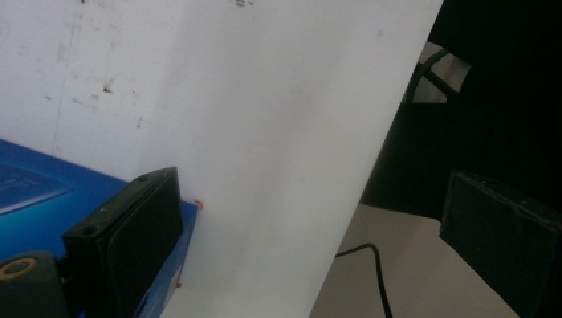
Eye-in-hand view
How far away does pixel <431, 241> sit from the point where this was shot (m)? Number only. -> 0.949
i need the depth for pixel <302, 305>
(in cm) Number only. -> 29.8
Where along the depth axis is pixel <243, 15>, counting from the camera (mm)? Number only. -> 247
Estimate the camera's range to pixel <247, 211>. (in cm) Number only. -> 28.1
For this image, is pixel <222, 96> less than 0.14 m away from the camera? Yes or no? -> No.
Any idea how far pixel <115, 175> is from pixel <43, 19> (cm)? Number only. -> 15.0
